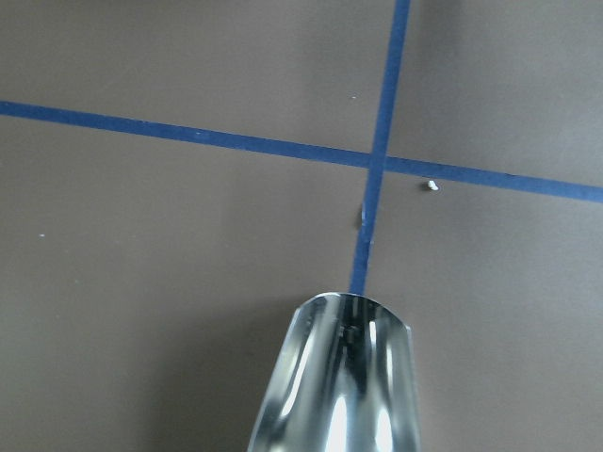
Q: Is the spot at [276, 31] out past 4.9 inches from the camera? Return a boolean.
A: true
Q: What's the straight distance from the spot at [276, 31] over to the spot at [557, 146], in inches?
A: I get 8 inches.
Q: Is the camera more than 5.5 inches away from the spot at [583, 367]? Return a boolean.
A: true
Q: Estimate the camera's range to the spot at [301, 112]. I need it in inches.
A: I'd estimate 12 inches.
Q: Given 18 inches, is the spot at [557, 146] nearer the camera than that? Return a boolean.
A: true
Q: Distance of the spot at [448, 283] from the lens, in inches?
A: Looks like 11 inches.
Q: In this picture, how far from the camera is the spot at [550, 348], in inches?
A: It's 11 inches away.
